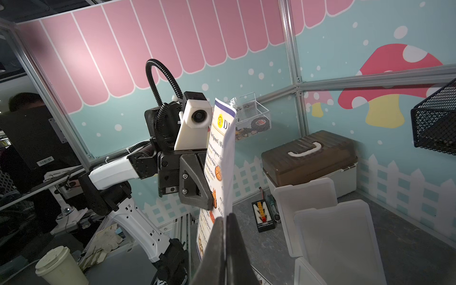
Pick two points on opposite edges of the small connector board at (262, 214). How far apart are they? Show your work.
Actual span ≈ 13.2 cm
Edge pixels: (258, 200), (267, 230)
Span in the image = √((267 - 258)² + (230 - 200)²) = 31 px
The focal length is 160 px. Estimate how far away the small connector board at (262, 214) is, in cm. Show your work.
Depth = focal length · actual span / span in the image = 160 · 13.2 / 31 = 68.1 cm
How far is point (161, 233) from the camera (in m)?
0.510
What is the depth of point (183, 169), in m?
0.225
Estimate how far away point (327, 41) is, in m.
0.611
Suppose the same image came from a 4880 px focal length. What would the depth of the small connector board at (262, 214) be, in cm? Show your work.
Depth = focal length · actual span / span in the image = 4880 · 13.2 / 31 = 2077.9 cm
